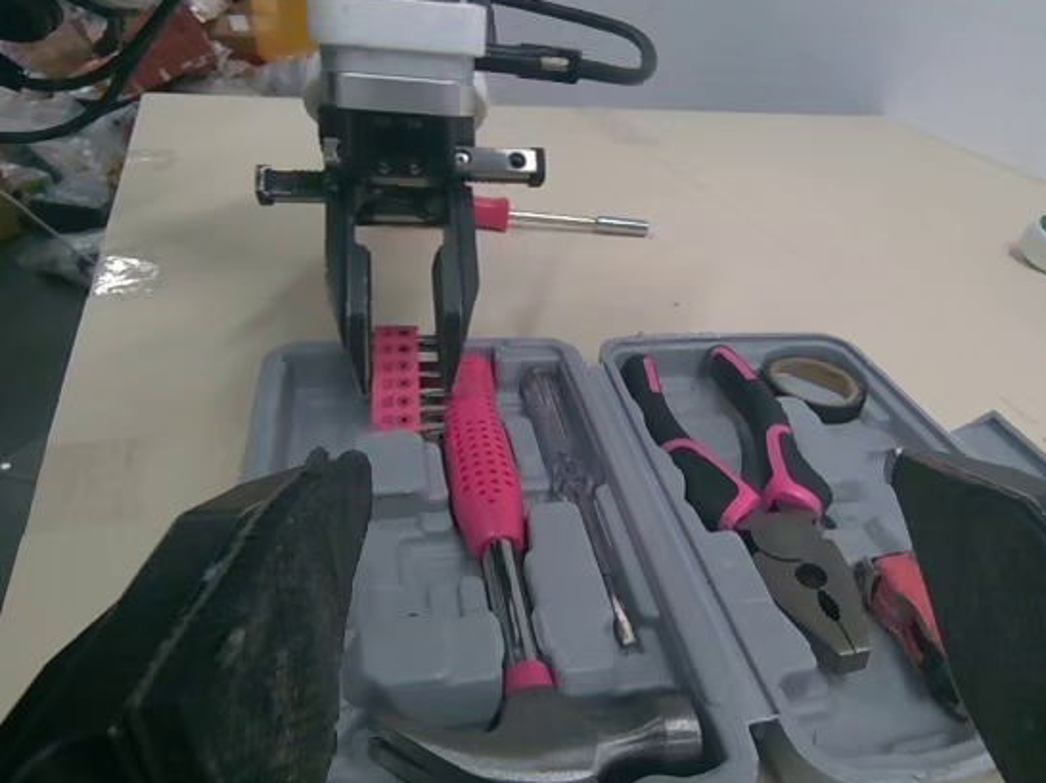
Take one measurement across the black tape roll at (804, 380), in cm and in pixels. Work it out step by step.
Real size ≈ 4.4 cm
Opposite edges: (767, 362), (862, 409)
Size in pixels = √((862 − 767)² + (409 − 362)²) = 106 px
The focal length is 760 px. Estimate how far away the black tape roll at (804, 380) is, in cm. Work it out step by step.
Distance from the camera = focal length × real size ÷ size in pixels = 760 × 4.4 ÷ 106 = 31.5 cm
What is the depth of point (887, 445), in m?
0.300
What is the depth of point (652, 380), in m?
0.303
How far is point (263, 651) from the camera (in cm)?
6.5
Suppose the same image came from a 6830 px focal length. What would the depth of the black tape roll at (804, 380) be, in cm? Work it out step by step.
Distance from the camera = focal length × real size ÷ size in pixels = 6830 × 4.4 ÷ 106 = 283.5 cm
